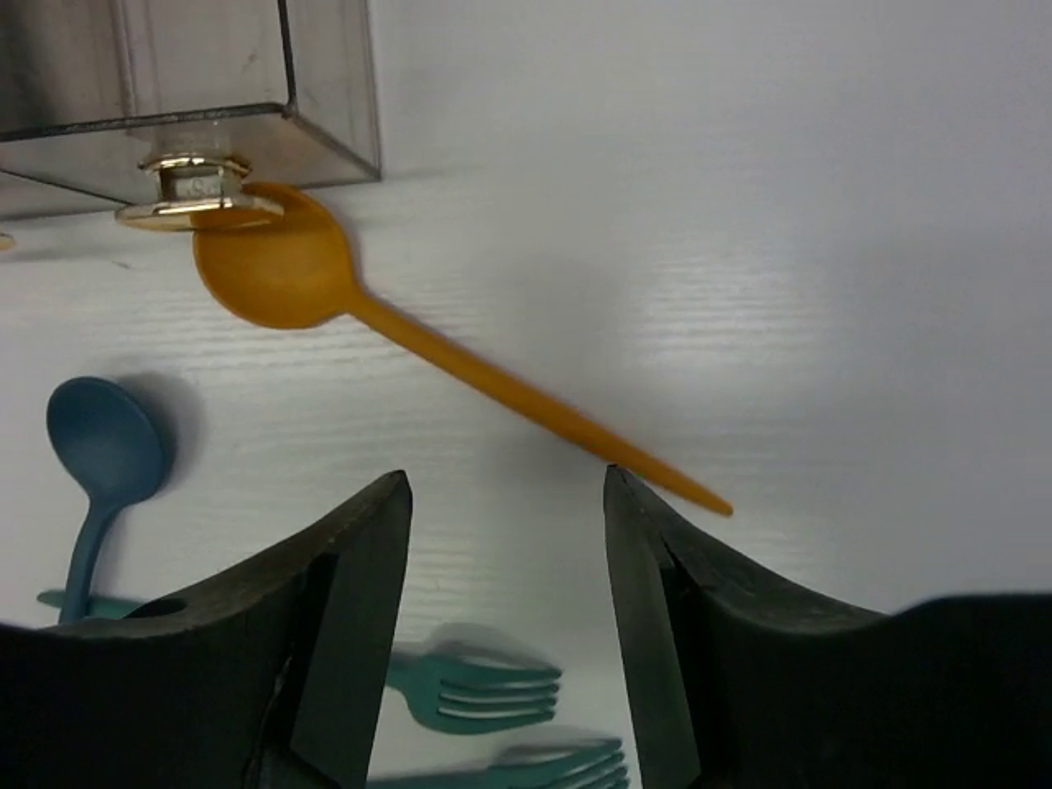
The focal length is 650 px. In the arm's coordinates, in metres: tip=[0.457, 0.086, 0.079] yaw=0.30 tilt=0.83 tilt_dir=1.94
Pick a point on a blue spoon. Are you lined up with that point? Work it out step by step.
Blue spoon: pixel (107, 442)
Going straight down, the gripper lands at: (526, 453)
Error right in the image ~ -0.129 m
Error up in the image ~ 0.004 m
Image right, in the arm's axes = (cos(yaw), sin(yaw)) = (cos(0.30), sin(0.30)) = (0.955, 0.296)
Image up, in the arm's axes = (-sin(yaw), cos(yaw)) = (-0.296, 0.955)
Move = error right * image right + error up * image up = -0.129 * (0.955, 0.296) + 0.004 * (-0.296, 0.955) = (-0.124, -0.034) m
Goal = tip + move = (0.457, 0.086) + (-0.124, -0.034) = (0.333, 0.052) m
Distance to move = sqrt((-0.124)**2 + (-0.034)**2) = 0.129 m
Lined up (within 0.02 m)? 0.129 >= 0.02, so no
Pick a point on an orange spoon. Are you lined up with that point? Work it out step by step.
Orange spoon: pixel (283, 275)
Going straight down, the gripper lands at: (526, 453)
Error right in the image ~ -0.071 m
Error up in the image ~ 0.054 m
Image right, in the arm's axes = (cos(yaw), sin(yaw)) = (cos(0.30), sin(0.30)) = (0.955, 0.296)
Image up, in the arm's axes = (-sin(yaw), cos(yaw)) = (-0.296, 0.955)
Move = error right * image right + error up * image up = -0.071 * (0.955, 0.296) + 0.054 * (-0.296, 0.955) = (-0.084, 0.031) m
Goal = tip + move = (0.457, 0.086) + (-0.084, 0.031) = (0.373, 0.117) m
Distance to move = sqrt((-0.084)**2 + 0.031**2) = 0.090 m
Lined up (within 0.02 m)? 0.090 >= 0.02, so no
